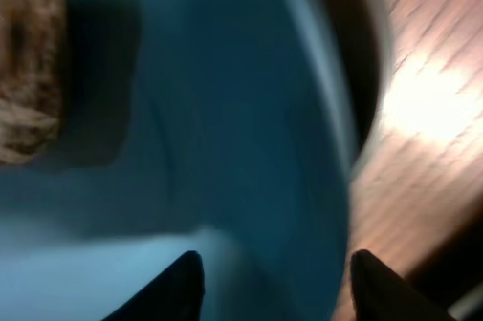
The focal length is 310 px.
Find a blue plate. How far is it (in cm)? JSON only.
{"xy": [199, 160], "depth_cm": 9.5}
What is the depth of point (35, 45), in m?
0.065
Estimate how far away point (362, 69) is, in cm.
8.6
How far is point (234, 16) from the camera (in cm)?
7.4
